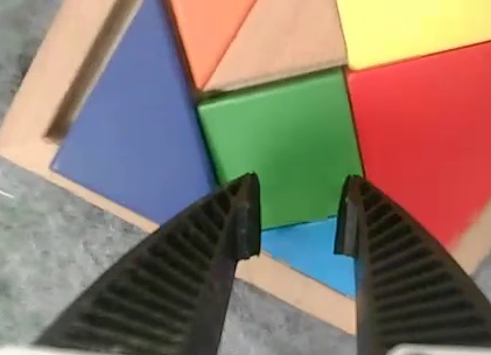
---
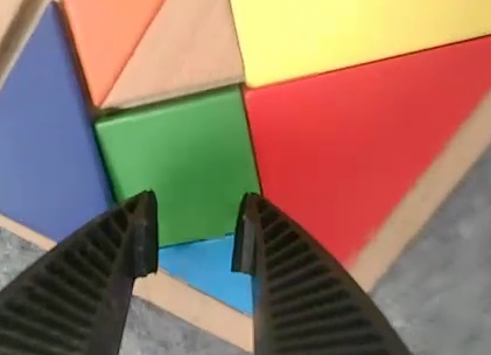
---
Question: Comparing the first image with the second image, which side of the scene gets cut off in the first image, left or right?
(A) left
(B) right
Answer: (B)

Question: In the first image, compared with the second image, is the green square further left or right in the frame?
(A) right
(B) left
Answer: (A)

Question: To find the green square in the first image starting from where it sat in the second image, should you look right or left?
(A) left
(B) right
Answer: (B)

